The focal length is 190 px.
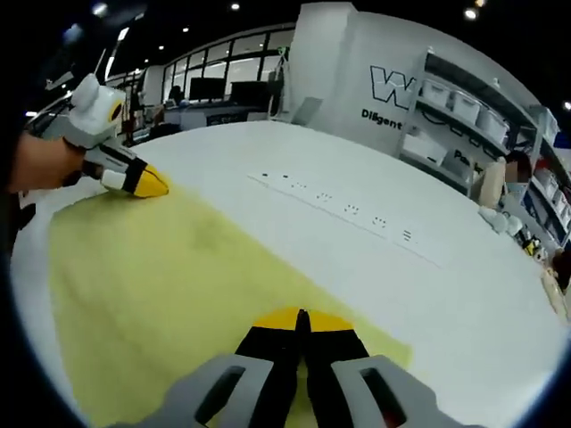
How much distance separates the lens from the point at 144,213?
0.527ft

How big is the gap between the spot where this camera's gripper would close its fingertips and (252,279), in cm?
4.5

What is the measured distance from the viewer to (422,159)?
1.359m

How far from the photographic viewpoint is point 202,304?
104 mm

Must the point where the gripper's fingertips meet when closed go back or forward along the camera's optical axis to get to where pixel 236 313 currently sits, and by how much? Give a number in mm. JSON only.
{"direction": "back", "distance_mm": 21}

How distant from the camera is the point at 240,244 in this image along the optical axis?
159 mm

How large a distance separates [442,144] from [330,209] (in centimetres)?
237.3

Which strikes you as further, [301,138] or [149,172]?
[301,138]

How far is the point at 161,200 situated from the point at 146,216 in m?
0.035

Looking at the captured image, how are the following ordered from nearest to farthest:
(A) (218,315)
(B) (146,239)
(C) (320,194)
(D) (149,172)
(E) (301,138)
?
1. (A) (218,315)
2. (B) (146,239)
3. (D) (149,172)
4. (C) (320,194)
5. (E) (301,138)

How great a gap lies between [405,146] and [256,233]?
5.802 ft

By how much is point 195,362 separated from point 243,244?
10.6cm

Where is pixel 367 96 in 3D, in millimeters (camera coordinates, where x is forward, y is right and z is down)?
(1825, 887, -1563)

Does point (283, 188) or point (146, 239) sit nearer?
point (146, 239)

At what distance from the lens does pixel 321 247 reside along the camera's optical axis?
0.586 feet

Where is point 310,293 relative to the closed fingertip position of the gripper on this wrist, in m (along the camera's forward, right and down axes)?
(0.004, 0.000, -0.003)

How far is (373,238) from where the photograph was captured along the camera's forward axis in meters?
0.203

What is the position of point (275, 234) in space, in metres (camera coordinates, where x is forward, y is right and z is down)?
(0.183, -0.020, 0.011)

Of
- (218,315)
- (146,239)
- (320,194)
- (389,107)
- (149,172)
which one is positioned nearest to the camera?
(218,315)

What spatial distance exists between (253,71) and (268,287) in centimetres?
405.6

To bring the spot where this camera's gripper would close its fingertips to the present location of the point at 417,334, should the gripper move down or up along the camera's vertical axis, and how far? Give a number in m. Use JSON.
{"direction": "down", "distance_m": 0.035}

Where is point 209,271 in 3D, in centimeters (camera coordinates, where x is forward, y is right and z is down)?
(12.7, -6.4, 3.6)

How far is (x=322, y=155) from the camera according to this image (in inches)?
17.26

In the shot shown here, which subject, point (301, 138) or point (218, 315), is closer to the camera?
point (218, 315)

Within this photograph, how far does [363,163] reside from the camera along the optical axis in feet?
1.504

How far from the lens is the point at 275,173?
302 millimetres

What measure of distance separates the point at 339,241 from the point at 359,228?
0.040 metres
